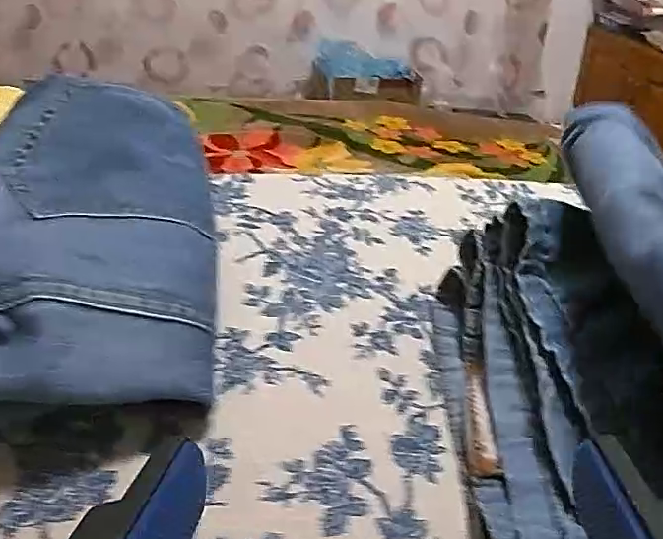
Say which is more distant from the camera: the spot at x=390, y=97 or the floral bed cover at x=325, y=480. The spot at x=390, y=97
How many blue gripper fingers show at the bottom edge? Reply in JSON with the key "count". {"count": 2}
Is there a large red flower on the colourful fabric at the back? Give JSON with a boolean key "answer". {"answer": true}
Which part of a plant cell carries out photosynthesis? the chloroplast
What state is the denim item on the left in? folded
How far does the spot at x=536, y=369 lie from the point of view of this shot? About 248 mm
